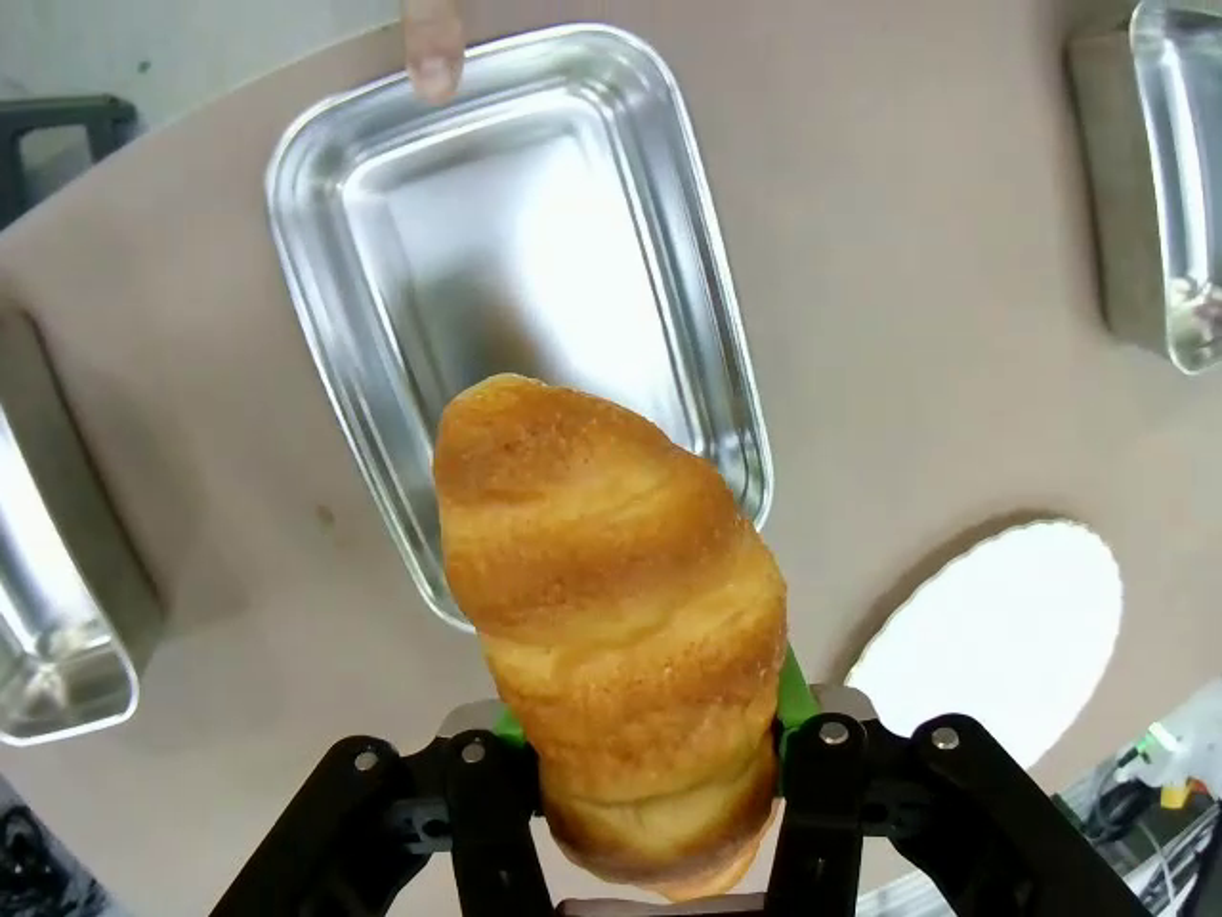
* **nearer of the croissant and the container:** the croissant
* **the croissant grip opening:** 5 cm
